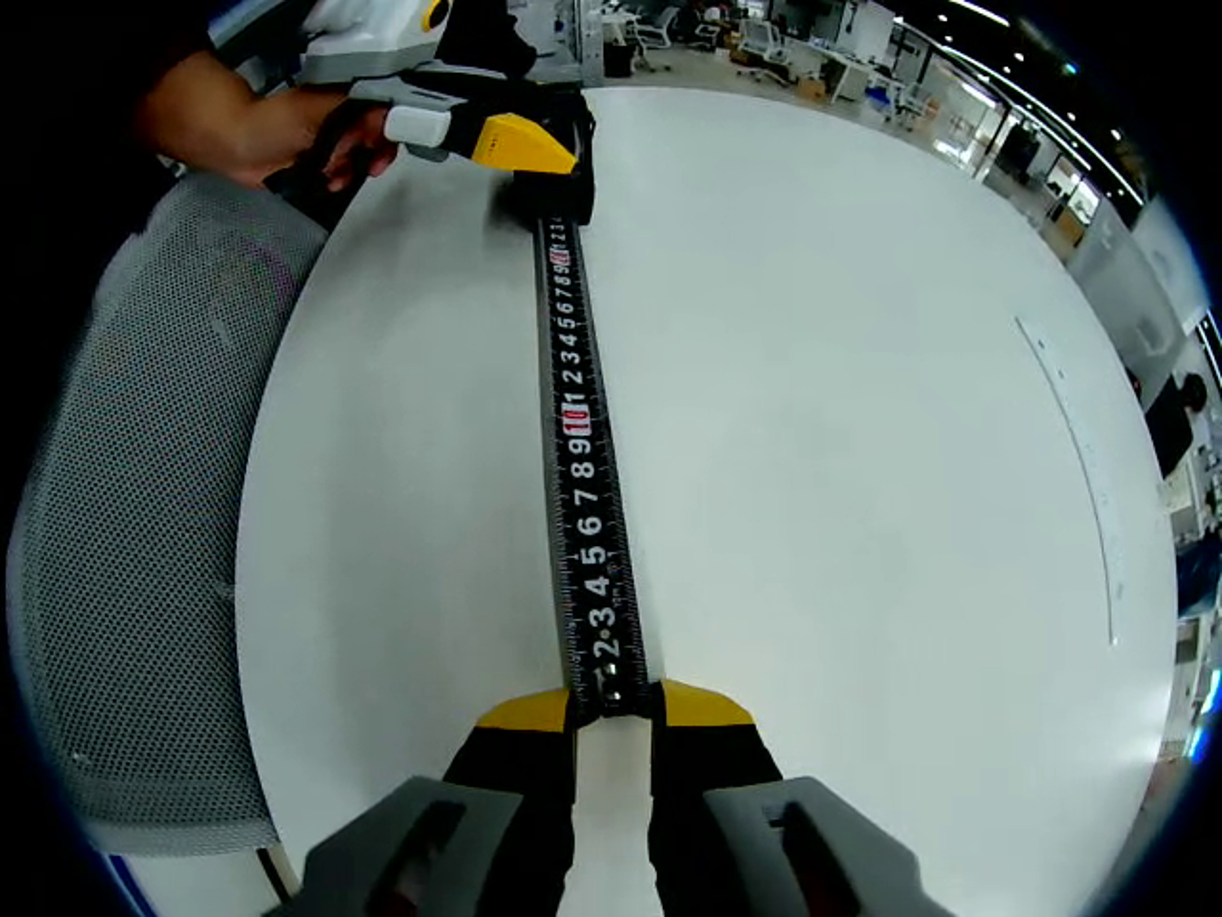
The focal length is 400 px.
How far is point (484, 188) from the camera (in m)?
0.214
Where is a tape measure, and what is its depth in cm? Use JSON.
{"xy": [592, 564], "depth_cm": 12.0}
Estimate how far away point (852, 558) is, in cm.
13.7
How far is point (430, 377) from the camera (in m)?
0.165
